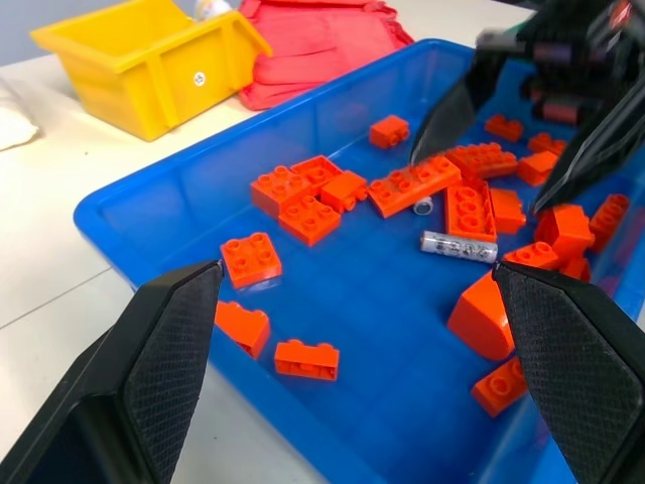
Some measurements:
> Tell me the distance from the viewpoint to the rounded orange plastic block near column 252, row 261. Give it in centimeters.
23.8
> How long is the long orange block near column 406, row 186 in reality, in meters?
0.061
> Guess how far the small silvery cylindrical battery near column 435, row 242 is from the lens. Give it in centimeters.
24.8
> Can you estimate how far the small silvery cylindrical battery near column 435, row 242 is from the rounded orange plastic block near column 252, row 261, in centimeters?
11.4
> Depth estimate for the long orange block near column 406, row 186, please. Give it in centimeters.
27.7
